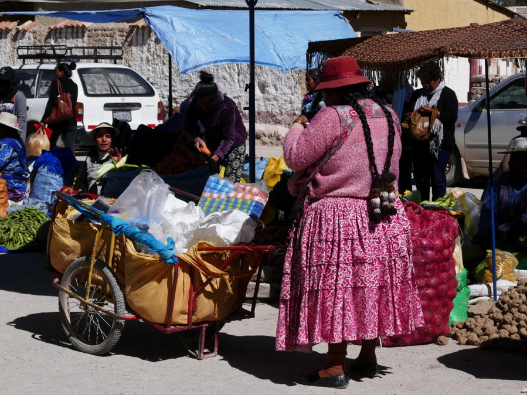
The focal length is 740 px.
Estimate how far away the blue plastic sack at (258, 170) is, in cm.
860.9
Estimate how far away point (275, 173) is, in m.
8.164
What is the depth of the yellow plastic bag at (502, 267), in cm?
587.9
